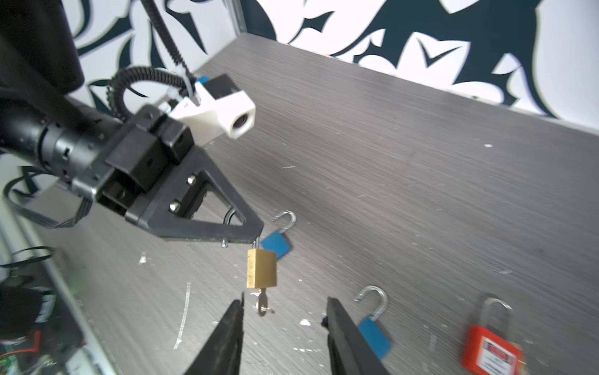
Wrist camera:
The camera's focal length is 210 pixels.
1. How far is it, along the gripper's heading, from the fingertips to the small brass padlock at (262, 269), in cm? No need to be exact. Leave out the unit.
6
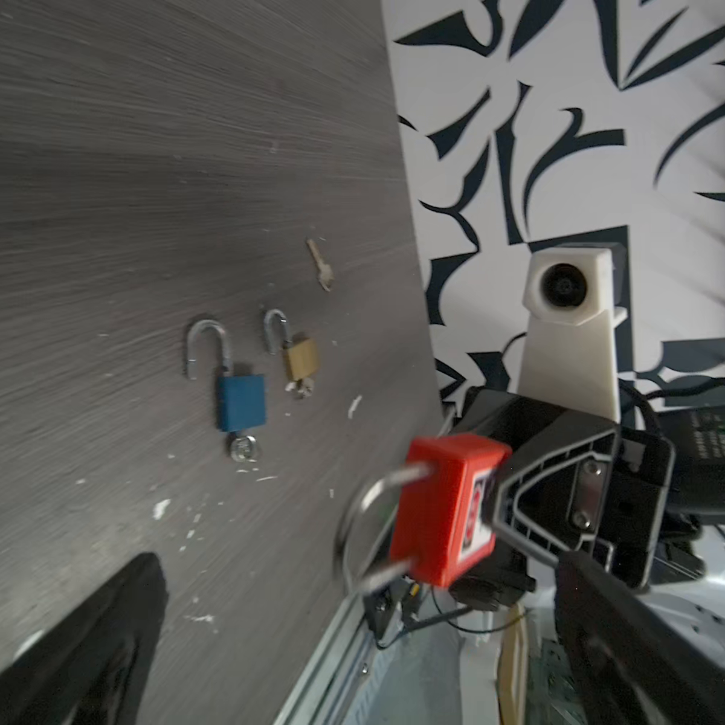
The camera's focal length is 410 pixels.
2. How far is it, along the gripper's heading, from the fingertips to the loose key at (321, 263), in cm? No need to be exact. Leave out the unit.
33
